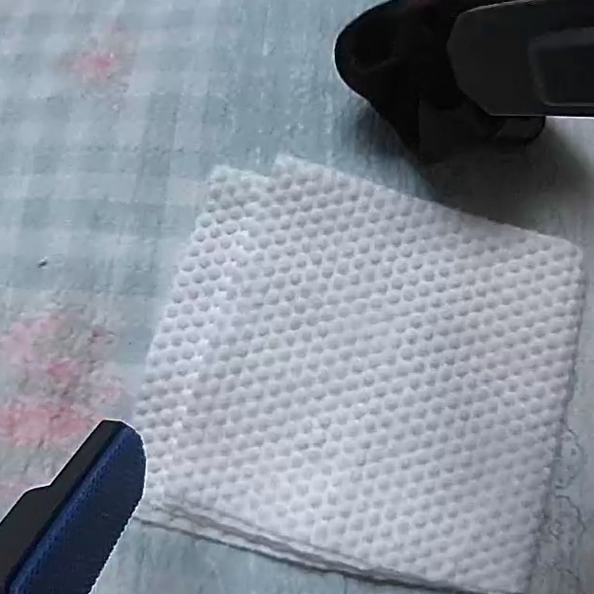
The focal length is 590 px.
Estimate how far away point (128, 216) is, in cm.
15.3
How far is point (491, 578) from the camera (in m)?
0.130
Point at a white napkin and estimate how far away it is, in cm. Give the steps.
Position in the image: (362, 357)
Opposite edges: (159, 325), (559, 430)
Span in pixels = √((559 − 159)² + (430 − 325)²) = 414 px
Real span ≈ 10.8 cm
Depth = focal length × real span / span in pixels = 590 × 10.8 / 414 = 15.4 cm
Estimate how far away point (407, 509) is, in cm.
13.4
